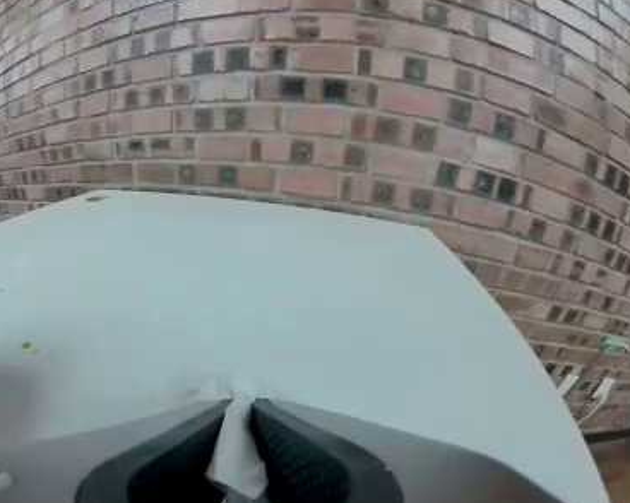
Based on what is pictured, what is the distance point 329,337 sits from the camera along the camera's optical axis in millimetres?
181

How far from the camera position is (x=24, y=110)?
0.440 m

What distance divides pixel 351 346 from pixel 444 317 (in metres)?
0.108

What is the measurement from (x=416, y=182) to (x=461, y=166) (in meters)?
0.095

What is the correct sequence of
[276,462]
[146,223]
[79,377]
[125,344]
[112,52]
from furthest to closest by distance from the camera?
[112,52], [146,223], [125,344], [79,377], [276,462]

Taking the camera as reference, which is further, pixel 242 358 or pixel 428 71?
pixel 428 71

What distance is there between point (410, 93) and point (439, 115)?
68 mm

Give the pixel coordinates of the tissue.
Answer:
(233, 462)

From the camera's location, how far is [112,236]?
27.3 centimetres

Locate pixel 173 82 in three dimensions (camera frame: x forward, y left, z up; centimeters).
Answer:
(45.1, 28.0, 37.4)

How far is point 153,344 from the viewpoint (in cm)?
13.7

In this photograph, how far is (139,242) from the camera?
27.3 centimetres

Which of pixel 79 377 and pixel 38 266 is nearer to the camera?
pixel 79 377

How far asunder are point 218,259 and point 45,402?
0.206 m

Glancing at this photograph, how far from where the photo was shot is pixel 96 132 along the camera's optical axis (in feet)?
1.590

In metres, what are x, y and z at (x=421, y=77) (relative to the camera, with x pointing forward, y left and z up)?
(0.441, -0.211, 0.318)

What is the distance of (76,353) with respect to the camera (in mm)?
110

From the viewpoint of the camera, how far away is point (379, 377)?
0.508ft
